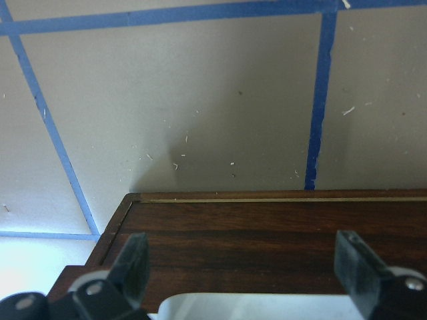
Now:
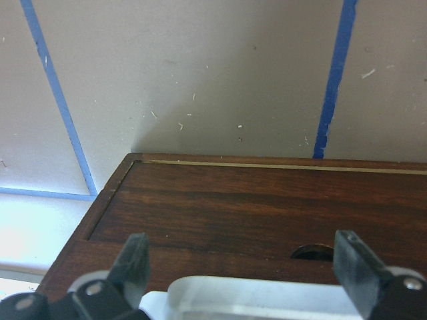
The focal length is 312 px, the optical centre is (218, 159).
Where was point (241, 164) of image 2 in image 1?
[235, 199]
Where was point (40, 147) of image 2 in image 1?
[41, 192]
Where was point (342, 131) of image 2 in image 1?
[330, 164]
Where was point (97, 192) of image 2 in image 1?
[98, 231]
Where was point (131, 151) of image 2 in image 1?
[130, 191]
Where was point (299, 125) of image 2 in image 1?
[288, 159]
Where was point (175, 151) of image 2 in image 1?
[172, 189]
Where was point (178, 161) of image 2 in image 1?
[175, 199]
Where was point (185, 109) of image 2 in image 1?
[179, 151]
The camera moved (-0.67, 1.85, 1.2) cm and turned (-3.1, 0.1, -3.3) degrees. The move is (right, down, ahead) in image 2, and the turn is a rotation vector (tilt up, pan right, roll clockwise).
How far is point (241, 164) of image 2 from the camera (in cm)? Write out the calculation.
Match in image 1: (235, 199)
Lens distortion: small
With the camera's turn undone = (235, 199) rotated by (3.1, -0.1, 3.3) degrees = (233, 183)
Parallax in y = 183 − 164 = 19 px
Pixels from centre = 183 − 159 = 24 px
Depth = (focal length × move down − pixels from centre × move ahead) / parallax = (312 × 1.85 − 24 × 1.2) / 19 = (577.2 − 28.8) / 19 = 548.4 / 19 = 28.9 cm
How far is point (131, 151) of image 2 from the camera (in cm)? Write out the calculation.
Match in image 1: (130, 191)
Lens distortion: small
With the camera's turn undone = (130, 191) rotated by (3.1, -0.1, 3.3) degrees = (129, 169)
Parallax in y = 169 − 151 = 18 px
Pixels from centre = 169 − 159 = 10 px
Depth = (focal length × move down − pixels from centre × move ahead) / parallax = (312 × 1.85 − 10 × 1.2) / 18 = (577.2 − 12) / 18 = 565.2 / 18 = 31.4 cm
